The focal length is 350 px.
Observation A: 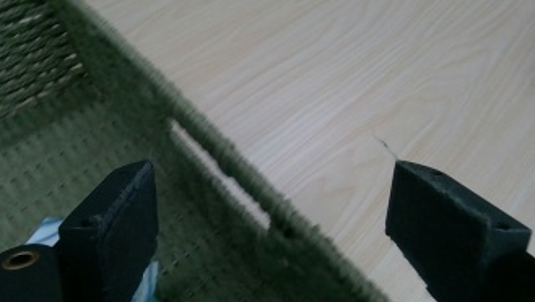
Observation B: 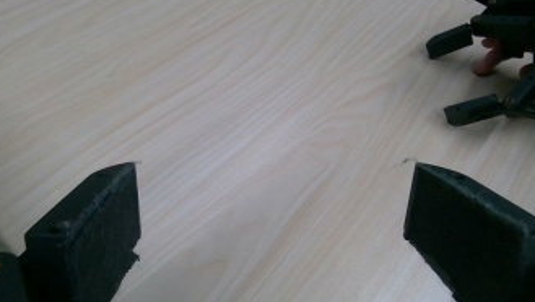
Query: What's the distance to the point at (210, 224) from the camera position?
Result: 24.3 centimetres
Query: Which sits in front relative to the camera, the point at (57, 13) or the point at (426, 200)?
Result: the point at (426, 200)
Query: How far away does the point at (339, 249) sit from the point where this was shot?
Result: 25.1 centimetres
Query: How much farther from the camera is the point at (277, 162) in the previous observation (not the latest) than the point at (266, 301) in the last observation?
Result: 6.0 centimetres
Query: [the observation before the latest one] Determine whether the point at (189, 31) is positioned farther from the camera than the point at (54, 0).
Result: yes
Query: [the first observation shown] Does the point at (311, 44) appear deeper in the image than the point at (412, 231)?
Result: yes
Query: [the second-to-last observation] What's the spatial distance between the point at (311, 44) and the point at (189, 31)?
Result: 12.5 centimetres
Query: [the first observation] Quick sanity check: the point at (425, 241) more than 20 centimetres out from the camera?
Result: no
